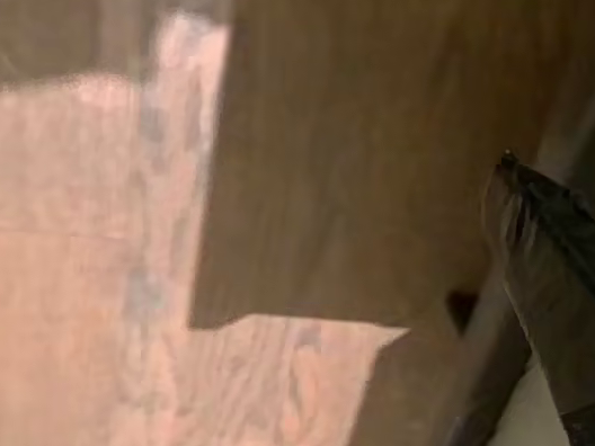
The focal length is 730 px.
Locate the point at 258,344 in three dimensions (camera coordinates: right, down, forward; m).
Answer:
(-0.030, 0.089, 0.540)

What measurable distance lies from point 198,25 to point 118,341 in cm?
24.7

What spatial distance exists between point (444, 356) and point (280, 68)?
10.02 inches

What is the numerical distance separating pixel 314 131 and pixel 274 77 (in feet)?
0.14

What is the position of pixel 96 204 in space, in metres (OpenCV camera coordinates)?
(-0.130, -0.012, 0.461)

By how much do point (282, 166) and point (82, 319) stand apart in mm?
187

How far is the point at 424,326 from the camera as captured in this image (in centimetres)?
54.0

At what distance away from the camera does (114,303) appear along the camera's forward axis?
20.00 inches

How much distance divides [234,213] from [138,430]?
22.4 cm

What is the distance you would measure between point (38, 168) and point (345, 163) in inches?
7.56

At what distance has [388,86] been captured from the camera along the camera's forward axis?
436mm

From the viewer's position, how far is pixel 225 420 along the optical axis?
1.909ft

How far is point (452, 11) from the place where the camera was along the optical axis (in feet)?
1.36

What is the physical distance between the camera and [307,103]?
43.8 centimetres

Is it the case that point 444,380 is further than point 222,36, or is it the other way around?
point 444,380

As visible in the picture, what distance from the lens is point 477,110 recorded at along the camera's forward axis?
451 millimetres

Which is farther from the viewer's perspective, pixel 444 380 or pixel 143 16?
pixel 444 380

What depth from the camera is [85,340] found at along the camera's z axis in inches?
20.65

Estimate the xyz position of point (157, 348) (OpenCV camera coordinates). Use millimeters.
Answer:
(-104, 94, 535)

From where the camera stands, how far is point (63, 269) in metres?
0.49
